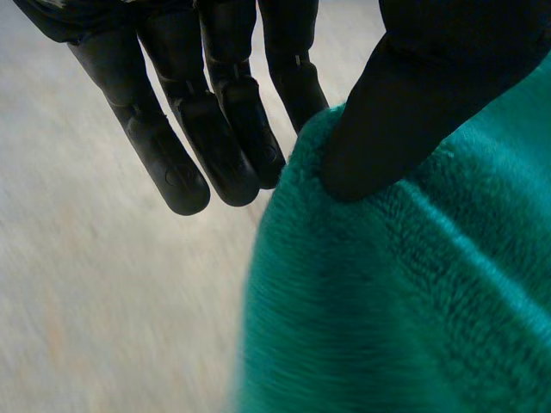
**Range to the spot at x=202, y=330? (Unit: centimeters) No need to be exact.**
Roughly 50 cm.

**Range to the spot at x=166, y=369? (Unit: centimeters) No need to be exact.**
Roughly 47 cm.

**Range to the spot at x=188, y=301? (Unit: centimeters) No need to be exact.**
Roughly 53 cm.

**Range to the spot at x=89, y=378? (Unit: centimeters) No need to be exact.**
Roughly 47 cm.

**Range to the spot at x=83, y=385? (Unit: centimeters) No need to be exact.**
Roughly 46 cm.

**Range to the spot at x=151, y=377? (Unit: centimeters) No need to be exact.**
Roughly 46 cm.

